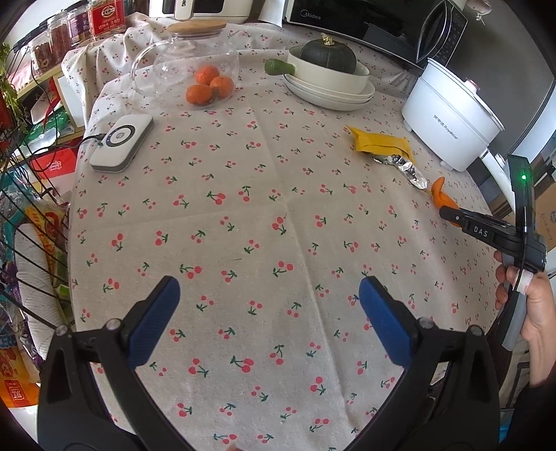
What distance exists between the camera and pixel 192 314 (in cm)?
15.0

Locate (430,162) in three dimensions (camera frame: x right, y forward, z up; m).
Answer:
(0.318, 0.322, 0.109)

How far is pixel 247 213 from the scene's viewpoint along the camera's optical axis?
0.202 m

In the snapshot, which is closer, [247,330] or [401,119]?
[247,330]

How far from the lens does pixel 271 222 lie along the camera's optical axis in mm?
202

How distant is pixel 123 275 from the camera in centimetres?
15.0

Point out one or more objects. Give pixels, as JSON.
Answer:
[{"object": "clear glass jar", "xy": [184, 69]}]

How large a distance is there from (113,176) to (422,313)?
384 mm

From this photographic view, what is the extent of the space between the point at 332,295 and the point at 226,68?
364 mm

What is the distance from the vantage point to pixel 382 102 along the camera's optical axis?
0.408 metres

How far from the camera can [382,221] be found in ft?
0.750

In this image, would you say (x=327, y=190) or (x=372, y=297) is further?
(x=327, y=190)

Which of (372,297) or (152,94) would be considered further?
(152,94)

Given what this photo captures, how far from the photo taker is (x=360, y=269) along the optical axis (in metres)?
0.194

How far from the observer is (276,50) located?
13.09 inches

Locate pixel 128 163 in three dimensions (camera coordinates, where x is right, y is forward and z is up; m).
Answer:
(-0.162, 0.203, 0.063)

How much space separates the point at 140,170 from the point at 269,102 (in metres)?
0.219

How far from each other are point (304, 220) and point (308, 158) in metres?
0.088
